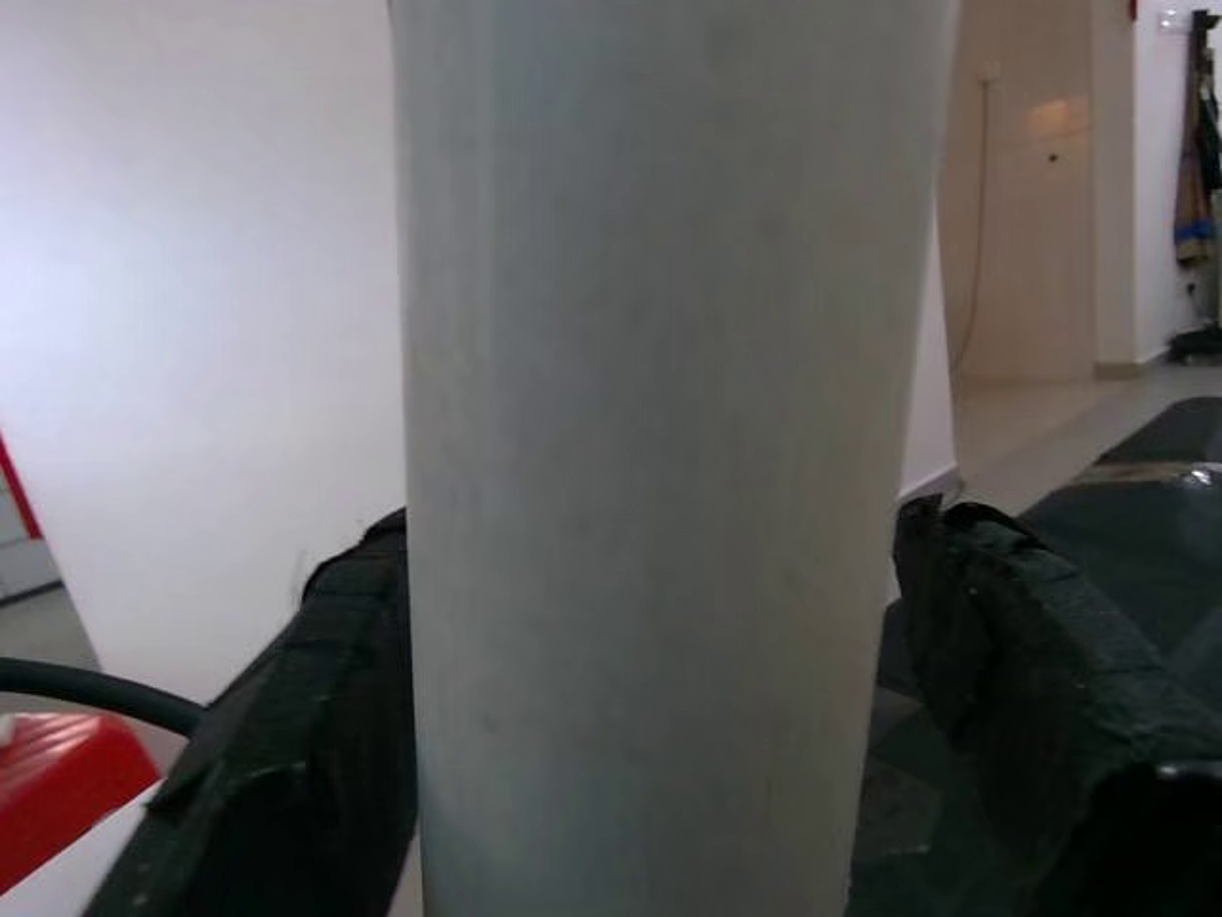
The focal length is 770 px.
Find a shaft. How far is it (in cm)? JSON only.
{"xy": [648, 461], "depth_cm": 5.4}
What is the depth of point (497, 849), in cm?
6.3
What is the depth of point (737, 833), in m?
0.06
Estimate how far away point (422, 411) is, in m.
0.06
